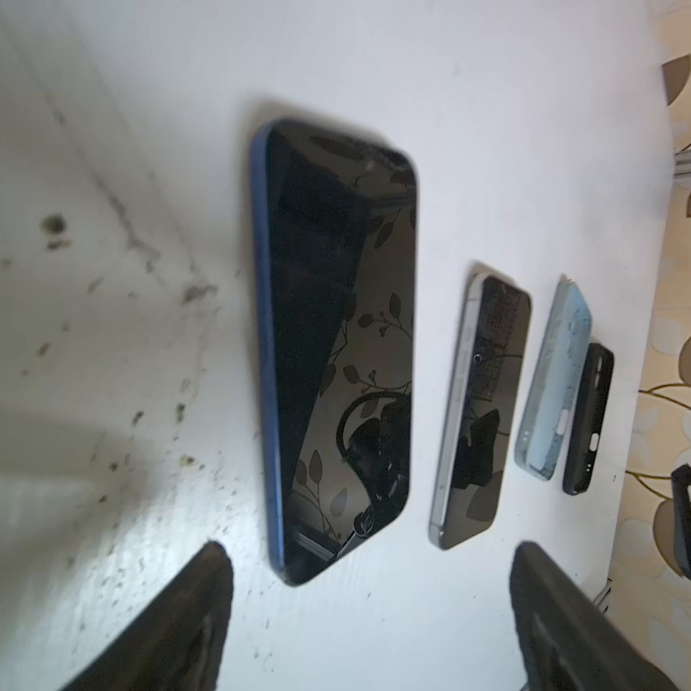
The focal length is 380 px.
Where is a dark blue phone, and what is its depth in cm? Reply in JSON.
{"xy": [334, 185], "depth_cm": 12.7}
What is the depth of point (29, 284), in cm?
8.3
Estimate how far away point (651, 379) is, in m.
0.713
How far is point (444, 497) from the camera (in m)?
0.210
